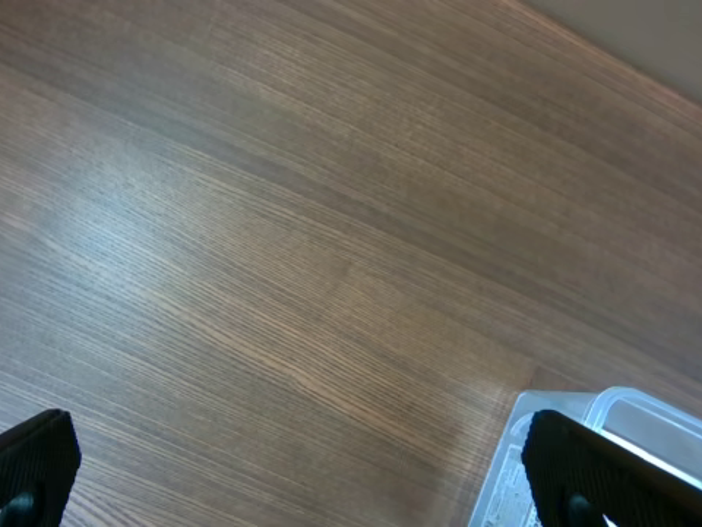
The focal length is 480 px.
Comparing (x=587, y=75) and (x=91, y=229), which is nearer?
(x=91, y=229)

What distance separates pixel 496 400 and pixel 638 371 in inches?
4.85

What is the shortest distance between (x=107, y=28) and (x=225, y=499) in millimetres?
361

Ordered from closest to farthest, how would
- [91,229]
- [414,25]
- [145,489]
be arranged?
[145,489] → [91,229] → [414,25]

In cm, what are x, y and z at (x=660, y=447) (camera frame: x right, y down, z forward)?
(23.9, 14.2, 38.8)

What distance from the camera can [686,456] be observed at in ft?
1.287

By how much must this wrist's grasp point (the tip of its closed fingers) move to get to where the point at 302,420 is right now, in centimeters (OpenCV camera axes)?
(-2.5, 7.7, 23.8)

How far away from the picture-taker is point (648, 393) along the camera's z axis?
1.296 ft

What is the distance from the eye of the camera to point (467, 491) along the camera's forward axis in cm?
35.0

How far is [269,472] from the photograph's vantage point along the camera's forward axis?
1.057 feet

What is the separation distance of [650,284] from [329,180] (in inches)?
10.92

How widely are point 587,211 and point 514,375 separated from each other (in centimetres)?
15.2

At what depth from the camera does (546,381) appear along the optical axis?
0.378 metres

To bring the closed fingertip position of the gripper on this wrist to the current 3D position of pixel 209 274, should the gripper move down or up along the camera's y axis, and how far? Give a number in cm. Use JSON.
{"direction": "up", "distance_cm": 2.6}

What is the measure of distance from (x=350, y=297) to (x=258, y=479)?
142 mm

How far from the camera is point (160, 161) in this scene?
34.2 centimetres

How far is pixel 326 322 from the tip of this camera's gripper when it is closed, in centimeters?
25.4

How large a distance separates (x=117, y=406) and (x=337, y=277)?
17.8 cm

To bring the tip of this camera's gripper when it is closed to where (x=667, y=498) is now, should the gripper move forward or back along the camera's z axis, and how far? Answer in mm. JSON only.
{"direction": "back", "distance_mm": 30}

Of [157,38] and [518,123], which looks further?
[518,123]

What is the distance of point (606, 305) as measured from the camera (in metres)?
0.400

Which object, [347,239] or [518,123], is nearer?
[347,239]

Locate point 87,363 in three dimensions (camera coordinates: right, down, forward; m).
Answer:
(-0.180, 0.069, 0.307)

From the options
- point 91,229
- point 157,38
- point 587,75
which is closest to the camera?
point 91,229

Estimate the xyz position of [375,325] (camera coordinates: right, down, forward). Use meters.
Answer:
(0.017, 0.046, 0.356)

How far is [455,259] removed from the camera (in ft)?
1.243

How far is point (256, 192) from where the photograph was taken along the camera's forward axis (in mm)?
354
